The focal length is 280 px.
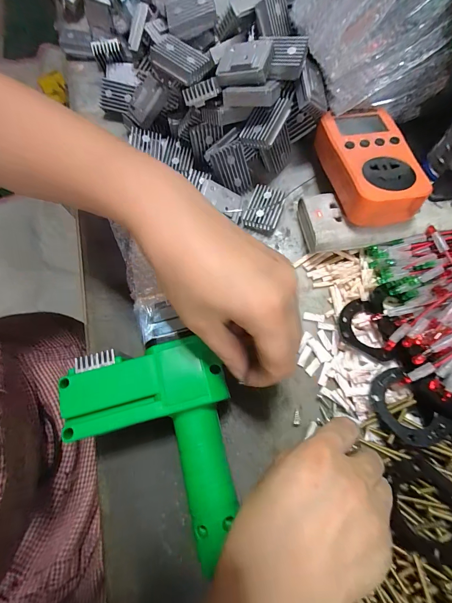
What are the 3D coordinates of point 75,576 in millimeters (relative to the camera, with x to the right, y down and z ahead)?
(-171, 312, 316)

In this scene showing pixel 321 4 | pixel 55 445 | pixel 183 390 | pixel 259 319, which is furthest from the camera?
pixel 55 445

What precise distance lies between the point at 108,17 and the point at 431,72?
1.211 ft

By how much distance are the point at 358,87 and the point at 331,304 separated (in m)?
0.203

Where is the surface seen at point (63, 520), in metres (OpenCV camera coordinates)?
(-0.173, 0.233, 0.297)

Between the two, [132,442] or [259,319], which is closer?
[259,319]

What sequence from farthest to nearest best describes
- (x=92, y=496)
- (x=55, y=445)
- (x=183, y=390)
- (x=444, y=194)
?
1. (x=92, y=496)
2. (x=55, y=445)
3. (x=444, y=194)
4. (x=183, y=390)

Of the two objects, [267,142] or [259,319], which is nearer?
[259,319]

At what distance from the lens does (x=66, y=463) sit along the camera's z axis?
0.303 meters

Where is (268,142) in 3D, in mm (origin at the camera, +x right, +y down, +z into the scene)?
(39, -146, 256)

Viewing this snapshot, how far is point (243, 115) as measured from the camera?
26.2cm

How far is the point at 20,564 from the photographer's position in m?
0.274

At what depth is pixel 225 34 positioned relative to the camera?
0.835 ft

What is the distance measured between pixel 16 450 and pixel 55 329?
218 mm

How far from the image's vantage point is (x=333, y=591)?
0.444ft

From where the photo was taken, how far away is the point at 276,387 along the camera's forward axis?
0.245 meters

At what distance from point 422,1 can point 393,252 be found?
0.197 metres

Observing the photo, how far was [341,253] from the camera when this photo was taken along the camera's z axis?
0.915ft

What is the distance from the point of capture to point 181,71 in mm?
247

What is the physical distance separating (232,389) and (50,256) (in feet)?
3.815

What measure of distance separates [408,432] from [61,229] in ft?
4.175

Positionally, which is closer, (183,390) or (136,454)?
(183,390)

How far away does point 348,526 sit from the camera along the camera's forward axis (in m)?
0.147
